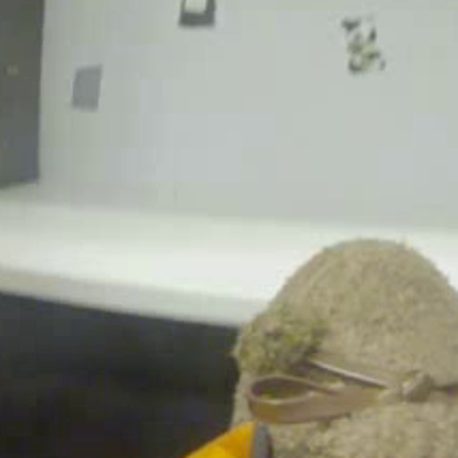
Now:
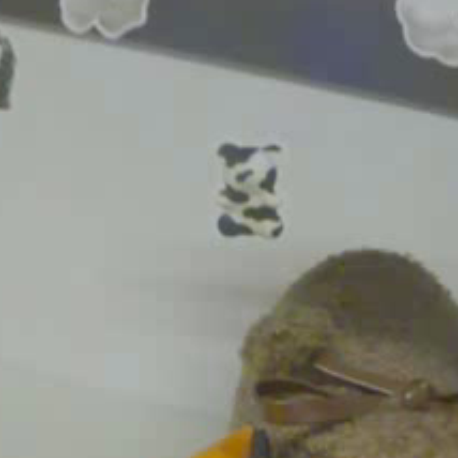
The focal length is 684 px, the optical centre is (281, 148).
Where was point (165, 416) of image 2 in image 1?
[341, 204]
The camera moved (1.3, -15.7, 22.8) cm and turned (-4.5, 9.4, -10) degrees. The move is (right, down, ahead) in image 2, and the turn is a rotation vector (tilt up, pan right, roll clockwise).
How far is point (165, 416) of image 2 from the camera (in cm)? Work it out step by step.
Match in image 1: (341, 204)
Lens distortion: too large to triangulate
Depth by eye ~ 34.2 cm
